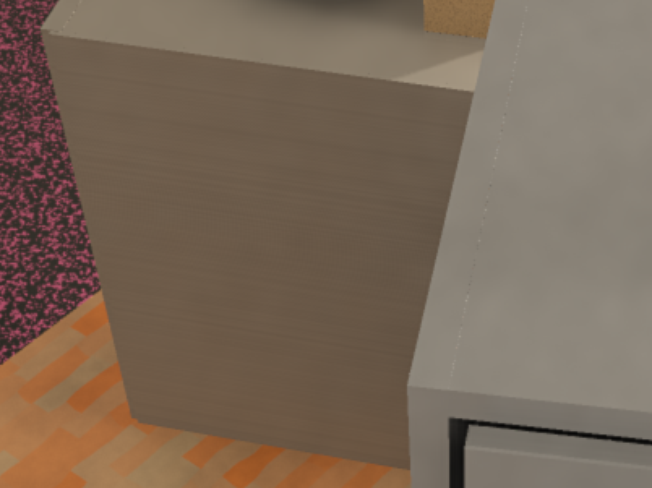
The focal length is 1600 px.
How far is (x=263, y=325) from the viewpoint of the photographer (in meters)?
1.157

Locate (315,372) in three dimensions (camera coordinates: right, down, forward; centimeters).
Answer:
(-0.8, 9.4, 117.7)

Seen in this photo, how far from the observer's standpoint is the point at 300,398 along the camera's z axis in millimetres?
1203

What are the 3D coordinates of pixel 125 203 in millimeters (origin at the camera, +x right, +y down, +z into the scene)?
(-136, -27, 1110)

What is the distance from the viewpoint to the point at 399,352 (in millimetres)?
1137

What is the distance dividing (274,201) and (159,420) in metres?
0.280

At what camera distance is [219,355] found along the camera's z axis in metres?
1.195

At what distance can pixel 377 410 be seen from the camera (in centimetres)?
118.9

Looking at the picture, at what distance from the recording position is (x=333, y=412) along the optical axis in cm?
120.4

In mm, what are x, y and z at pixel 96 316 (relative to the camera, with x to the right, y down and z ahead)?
(-193, 62, 1369)

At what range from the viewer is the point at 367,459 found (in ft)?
4.044

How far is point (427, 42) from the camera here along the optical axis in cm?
99.5

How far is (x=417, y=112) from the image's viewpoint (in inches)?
38.64
